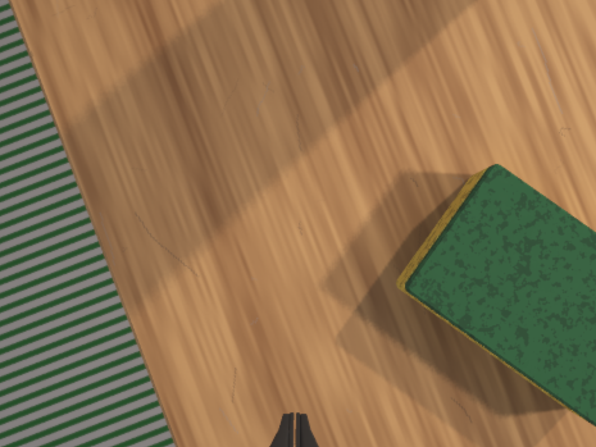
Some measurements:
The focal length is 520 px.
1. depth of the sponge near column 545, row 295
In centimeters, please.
20.8
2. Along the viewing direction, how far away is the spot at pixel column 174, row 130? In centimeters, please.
24.7
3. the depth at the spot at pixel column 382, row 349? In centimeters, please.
23.9
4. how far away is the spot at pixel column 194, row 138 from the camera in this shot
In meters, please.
0.247
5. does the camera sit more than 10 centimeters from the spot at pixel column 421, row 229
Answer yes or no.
Yes
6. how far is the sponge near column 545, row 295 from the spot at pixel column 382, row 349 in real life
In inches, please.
2.9
